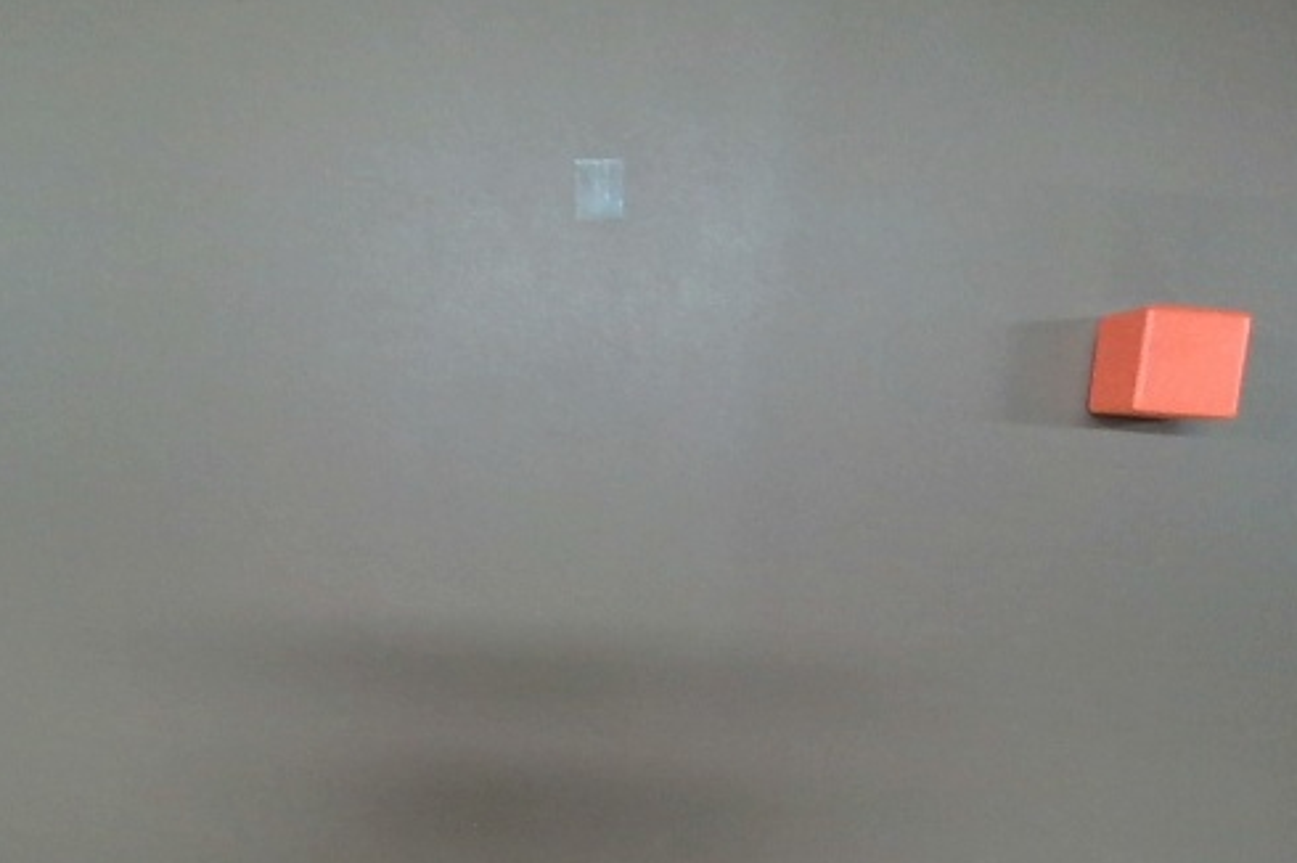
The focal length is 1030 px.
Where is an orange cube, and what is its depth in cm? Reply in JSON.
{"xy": [1171, 361], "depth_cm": 47.6}
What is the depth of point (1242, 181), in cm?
50.5
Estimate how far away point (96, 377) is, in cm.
53.4
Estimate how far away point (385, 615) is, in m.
0.551
